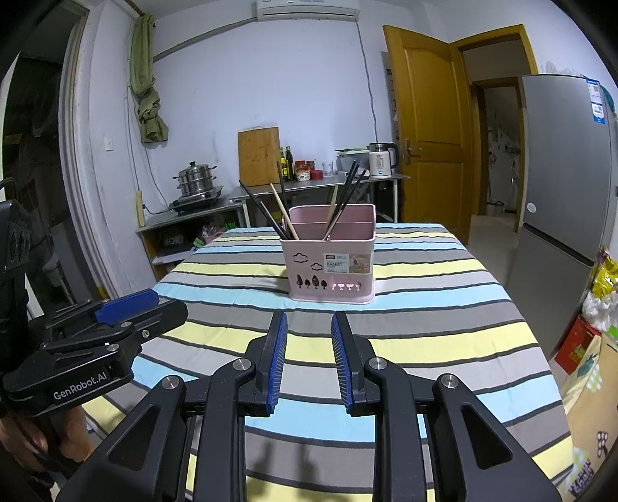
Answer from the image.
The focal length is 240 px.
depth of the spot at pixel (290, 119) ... 1.58 m
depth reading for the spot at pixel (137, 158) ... 1.25 m
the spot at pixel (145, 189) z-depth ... 1.36 m
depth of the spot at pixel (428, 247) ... 0.50 m
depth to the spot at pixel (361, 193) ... 1.77 m
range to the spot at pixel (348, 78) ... 1.49 m
